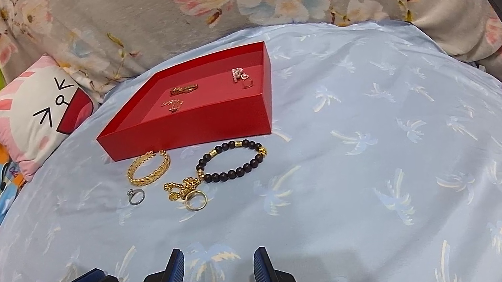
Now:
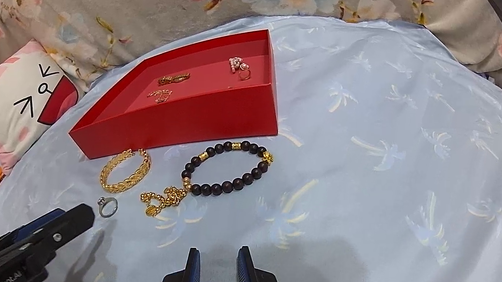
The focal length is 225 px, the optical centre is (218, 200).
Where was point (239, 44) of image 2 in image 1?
[240, 55]
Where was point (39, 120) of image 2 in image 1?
[58, 130]
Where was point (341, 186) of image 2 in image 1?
[319, 168]
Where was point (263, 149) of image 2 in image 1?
[259, 145]
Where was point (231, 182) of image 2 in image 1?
[234, 170]
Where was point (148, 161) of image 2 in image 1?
[168, 159]
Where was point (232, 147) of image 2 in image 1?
[235, 145]
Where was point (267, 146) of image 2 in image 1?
[262, 142]
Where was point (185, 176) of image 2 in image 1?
[199, 168]
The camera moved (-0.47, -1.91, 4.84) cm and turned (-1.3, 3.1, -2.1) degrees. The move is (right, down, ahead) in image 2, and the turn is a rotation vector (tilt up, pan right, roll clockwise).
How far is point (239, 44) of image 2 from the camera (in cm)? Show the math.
Match in image 1: (240, 55)
Lens distortion: too large to triangulate
Depth ≈ 31.4 cm
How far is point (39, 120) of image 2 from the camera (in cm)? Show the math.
Match in image 1: (58, 130)
Lens distortion: too large to triangulate
Depth ≈ 45.6 cm
